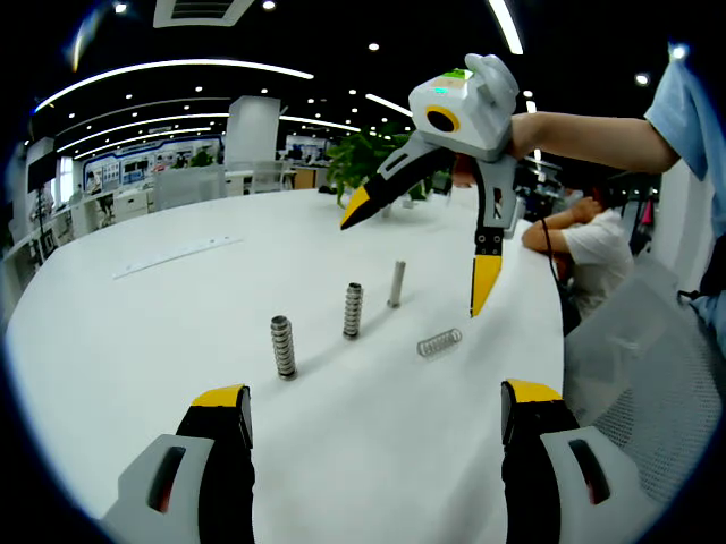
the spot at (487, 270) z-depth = 16.5 cm.
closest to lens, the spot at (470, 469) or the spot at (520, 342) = The spot at (470, 469).
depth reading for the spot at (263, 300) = 27.4 cm.
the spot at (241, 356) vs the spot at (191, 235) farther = The spot at (191, 235).
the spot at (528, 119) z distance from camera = 16.6 cm.
